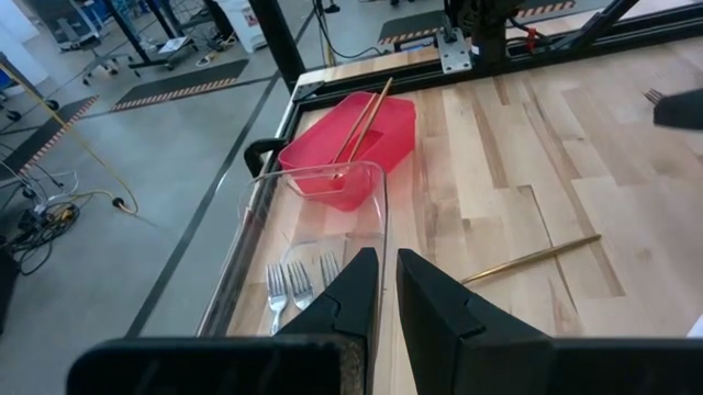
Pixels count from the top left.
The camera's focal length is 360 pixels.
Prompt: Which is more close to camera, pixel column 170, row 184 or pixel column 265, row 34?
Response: Pixel column 265, row 34

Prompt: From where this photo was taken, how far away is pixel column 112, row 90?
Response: 4.01 m

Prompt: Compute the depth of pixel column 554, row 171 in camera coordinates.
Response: 0.44 m

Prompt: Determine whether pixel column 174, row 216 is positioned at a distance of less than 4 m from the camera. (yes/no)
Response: Yes

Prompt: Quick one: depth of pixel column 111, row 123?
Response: 3.36 m

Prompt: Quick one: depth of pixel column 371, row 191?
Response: 0.50 m

